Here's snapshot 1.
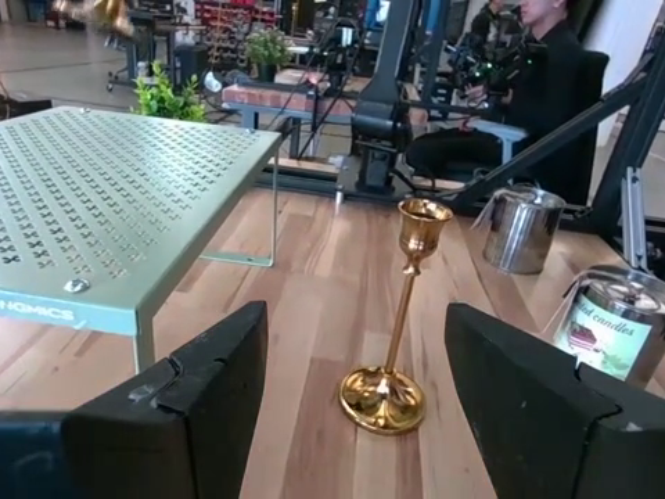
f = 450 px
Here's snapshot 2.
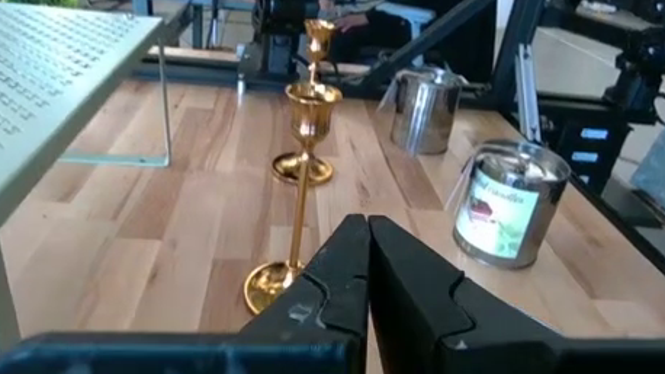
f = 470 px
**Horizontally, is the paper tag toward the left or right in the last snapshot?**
Right.

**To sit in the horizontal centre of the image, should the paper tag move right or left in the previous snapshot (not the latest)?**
Left.

